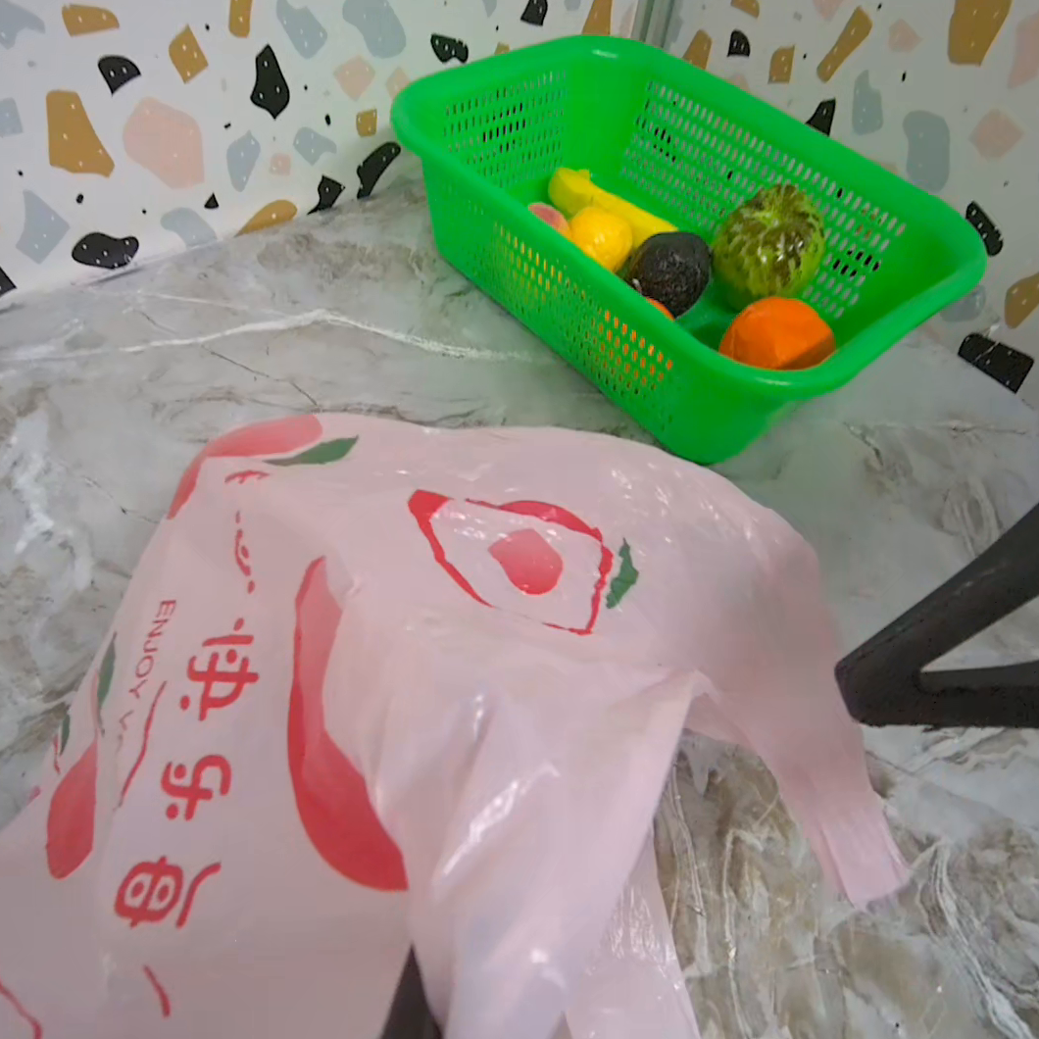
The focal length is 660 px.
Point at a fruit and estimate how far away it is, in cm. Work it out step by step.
Position in the image: (770, 242)
Opposite edges: (739, 207), (802, 287)
Size in the image = √((802 - 739)² + (287 - 207)²) = 102 px
Physical size ≈ 7.1 cm
Depth = focal length · physical size / size in the image = 660 · 7.1 / 102 = 45.9 cm
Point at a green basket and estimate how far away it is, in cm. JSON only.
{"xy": [594, 104], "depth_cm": 57.2}
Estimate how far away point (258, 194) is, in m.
0.563
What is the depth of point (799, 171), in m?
0.493
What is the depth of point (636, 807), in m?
0.094
